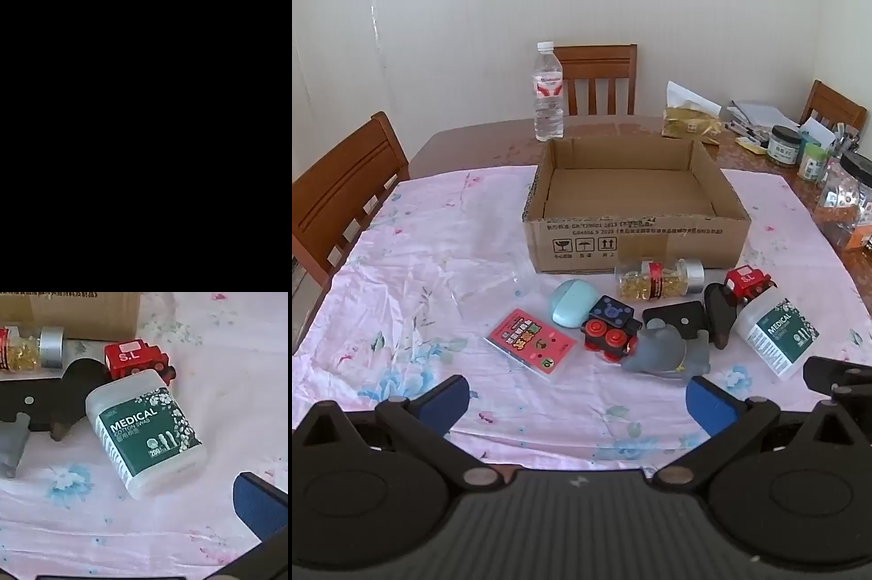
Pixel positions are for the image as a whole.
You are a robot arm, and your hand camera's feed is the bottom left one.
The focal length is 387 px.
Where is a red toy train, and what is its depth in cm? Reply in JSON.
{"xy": [133, 358], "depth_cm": 32.9}
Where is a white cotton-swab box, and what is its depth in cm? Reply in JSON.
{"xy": [147, 435], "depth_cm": 26.7}
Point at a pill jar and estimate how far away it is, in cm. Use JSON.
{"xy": [14, 349], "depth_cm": 32.3}
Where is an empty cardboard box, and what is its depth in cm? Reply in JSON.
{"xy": [20, 303], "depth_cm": 34.1}
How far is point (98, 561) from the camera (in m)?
0.249
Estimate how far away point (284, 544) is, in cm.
6.6
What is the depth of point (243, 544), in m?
0.256
